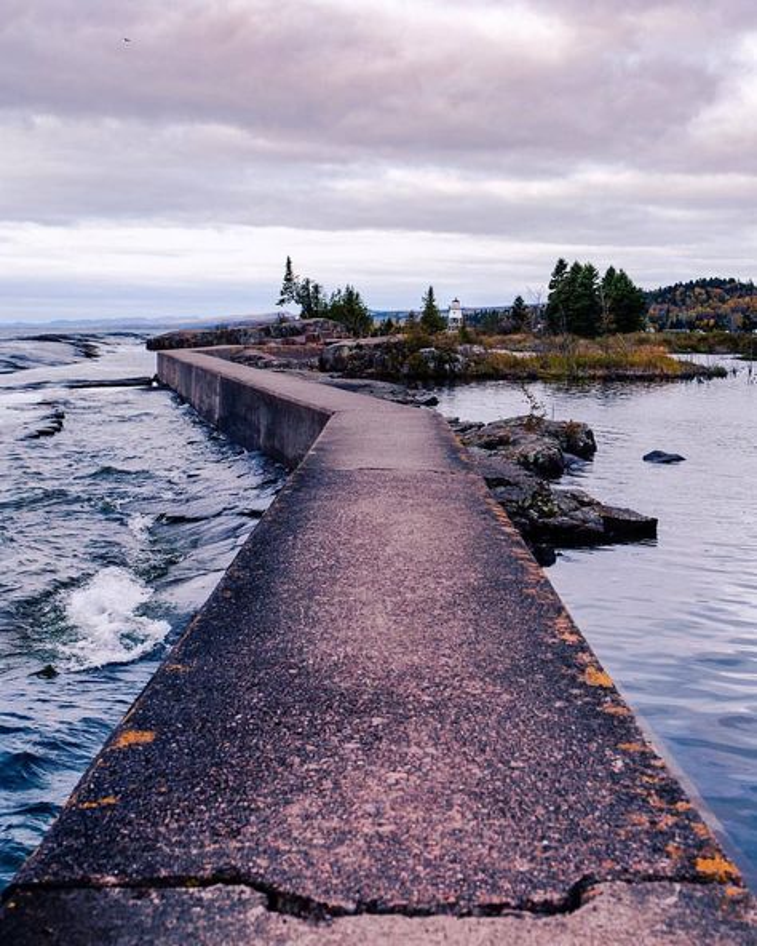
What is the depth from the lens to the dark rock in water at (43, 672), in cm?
515.2
